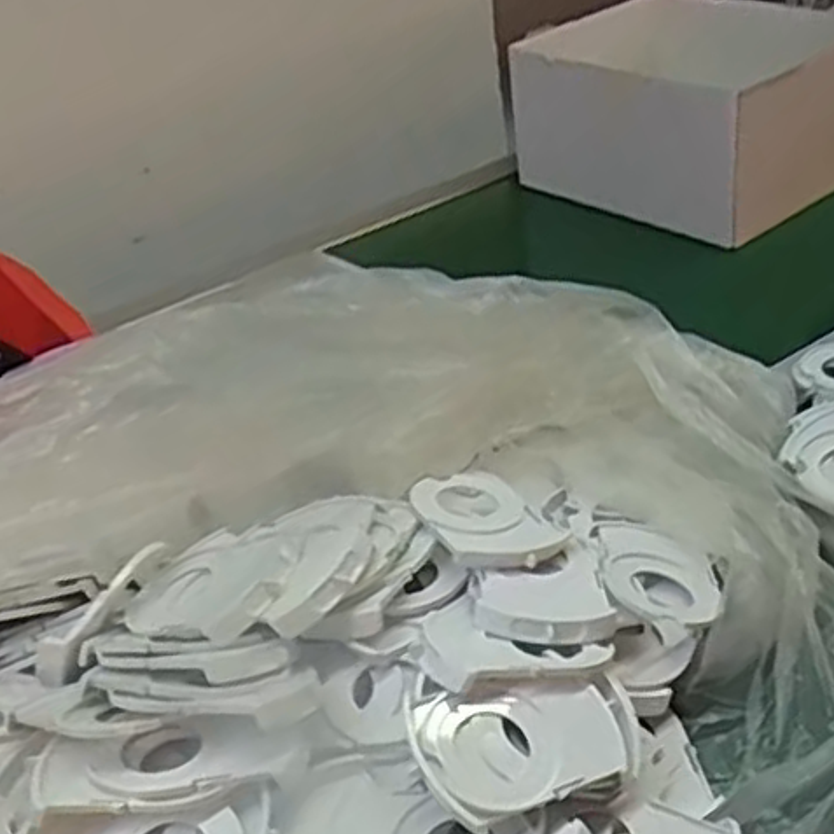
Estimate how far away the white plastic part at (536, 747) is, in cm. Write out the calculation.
Edge pixels: (419, 768), (637, 736)
Physical span ≈ 8.4 cm
Apparent span = √((637 - 419)² + (768 - 736)²) = 220 px
Focal length ≈ 1030 px
Depth = focal length · physical span / apparent span = 1030 · 8.4 / 220 = 39.3 cm
